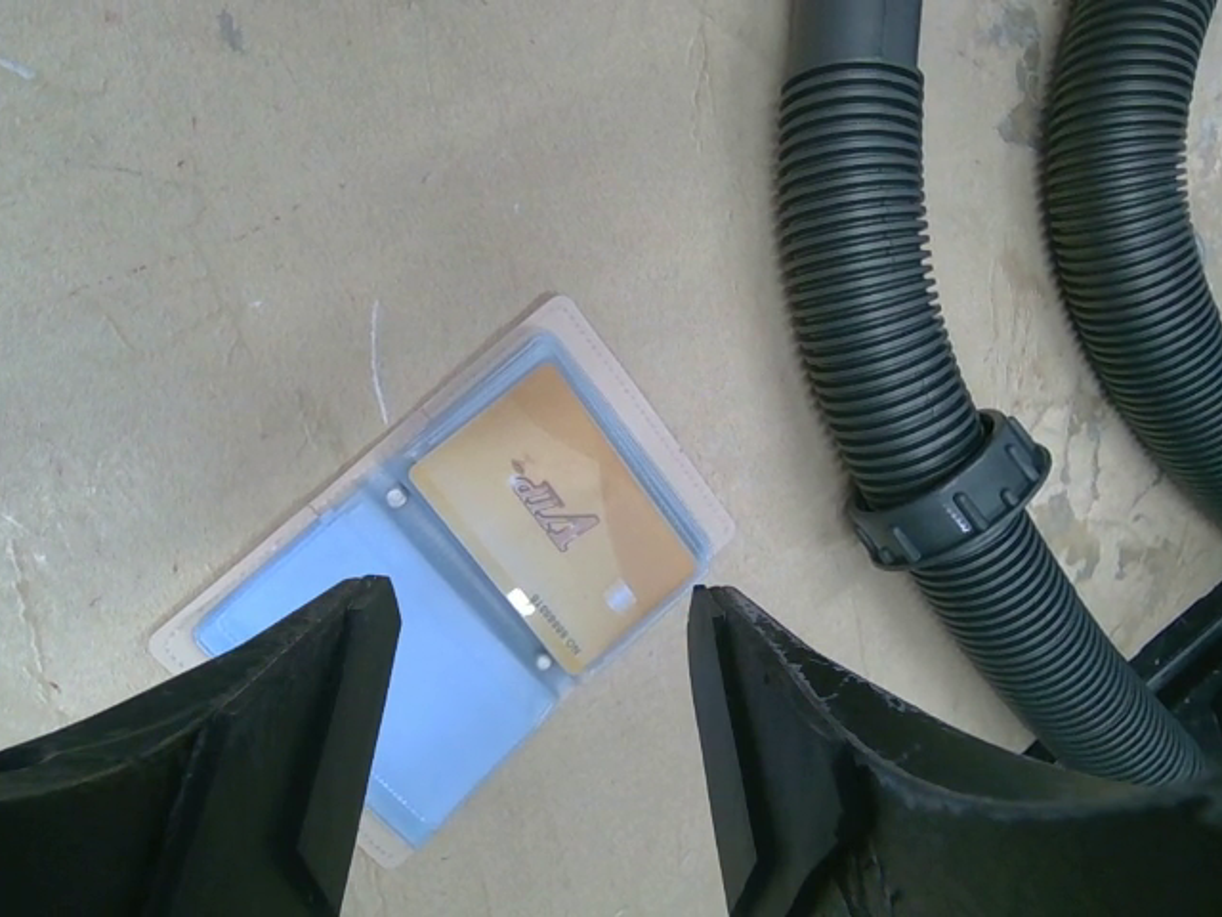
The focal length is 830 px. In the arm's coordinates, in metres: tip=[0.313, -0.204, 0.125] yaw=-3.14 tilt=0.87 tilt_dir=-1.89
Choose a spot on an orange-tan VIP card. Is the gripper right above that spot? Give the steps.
Orange-tan VIP card: at (527, 486)
Going straight down, the gripper lands at: (429, 531)
Offset right in the image ≈ 0.029 m
Offset up in the image ≈ 0.014 m
Image right, in the arm's axes = (cos(yaw), sin(yaw)) = (cos(-3.14), sin(-3.14)) = (-1.000, -0.002)
Image up, in the arm's axes = (-sin(yaw), cos(yaw)) = (0.002, -1.000)
Move = offset right × image right + offset up × image up = 0.029 × (-1.000, -0.002) + 0.014 × (0.002, -1.000) = (-0.029, -0.014) m
Goal = tip + move = (0.313, -0.204) + (-0.029, -0.014) = (0.284, -0.218) m
Distance to move = √((-0.029)² + (-0.014)²) = 0.032 m
Lined up (within 0.02 m)? 0.032 ≥ 0.02, so no
